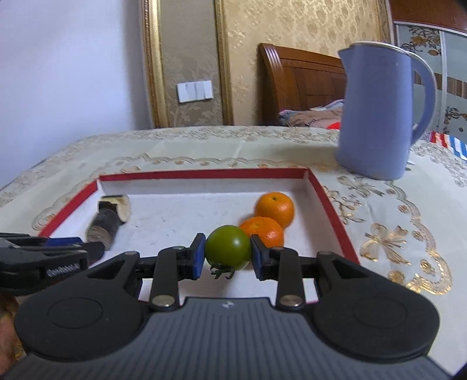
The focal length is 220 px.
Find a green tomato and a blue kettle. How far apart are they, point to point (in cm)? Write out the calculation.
Green tomato: at (227, 245), depth ≈ 12.2 cm
Blue kettle: at (376, 136), depth ≈ 28.7 cm
Gap across the image ≈ 26.8 cm
Depth gap = 28.7 - 12.2 = 16.5 cm
Distance = sqrt(gap across the image^2 + depth gap^2) = sqrt(26.8^2 + 16.5^2) = 31.5 cm
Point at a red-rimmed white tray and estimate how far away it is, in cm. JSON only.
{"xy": [177, 205], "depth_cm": 27.7}
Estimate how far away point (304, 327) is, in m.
0.045
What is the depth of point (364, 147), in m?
0.307
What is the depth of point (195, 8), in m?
0.771
